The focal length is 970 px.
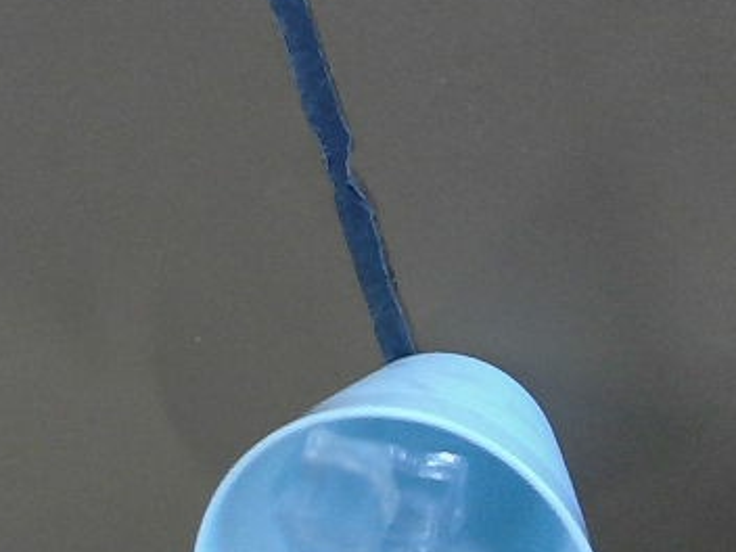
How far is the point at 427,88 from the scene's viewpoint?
0.805 ft

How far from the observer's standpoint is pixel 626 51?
234 millimetres

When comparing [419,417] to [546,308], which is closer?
[419,417]

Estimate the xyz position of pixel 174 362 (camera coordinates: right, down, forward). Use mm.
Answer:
(-55, 24, 272)

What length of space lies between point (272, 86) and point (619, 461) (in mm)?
130

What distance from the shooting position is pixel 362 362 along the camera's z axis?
261mm

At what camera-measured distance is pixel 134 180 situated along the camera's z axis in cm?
26.6

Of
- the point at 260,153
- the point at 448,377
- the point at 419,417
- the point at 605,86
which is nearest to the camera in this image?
the point at 419,417

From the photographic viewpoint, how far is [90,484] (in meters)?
0.284

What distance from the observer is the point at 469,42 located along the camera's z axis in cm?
24.1

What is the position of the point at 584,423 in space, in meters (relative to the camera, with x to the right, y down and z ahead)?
(0.054, 0.037, 0.251)

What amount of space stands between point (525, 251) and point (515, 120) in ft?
0.109

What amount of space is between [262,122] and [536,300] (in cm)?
8.5

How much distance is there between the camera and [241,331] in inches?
10.49

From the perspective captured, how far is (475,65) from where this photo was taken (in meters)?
0.242

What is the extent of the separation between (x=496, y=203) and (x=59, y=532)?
162 mm

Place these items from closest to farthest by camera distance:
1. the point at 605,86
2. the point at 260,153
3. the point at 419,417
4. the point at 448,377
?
the point at 419,417 → the point at 448,377 → the point at 605,86 → the point at 260,153

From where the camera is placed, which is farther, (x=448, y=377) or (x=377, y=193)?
(x=377, y=193)

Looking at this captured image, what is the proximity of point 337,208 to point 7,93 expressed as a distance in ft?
0.337

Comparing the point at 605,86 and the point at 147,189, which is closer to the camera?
the point at 605,86

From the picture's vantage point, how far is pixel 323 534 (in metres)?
0.226

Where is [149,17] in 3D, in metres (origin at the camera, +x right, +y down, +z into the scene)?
(-0.060, -0.071, 0.257)

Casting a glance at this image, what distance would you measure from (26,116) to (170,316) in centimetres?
7.1
